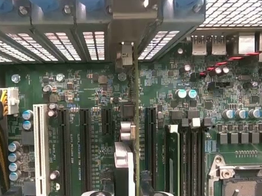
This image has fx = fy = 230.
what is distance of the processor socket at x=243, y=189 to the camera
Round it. 22 centimeters or so.
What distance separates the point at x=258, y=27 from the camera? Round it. Depth: 19 centimeters.
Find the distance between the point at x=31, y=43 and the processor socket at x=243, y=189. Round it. Best guess: 23 centimeters.
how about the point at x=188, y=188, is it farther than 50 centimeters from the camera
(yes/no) No.
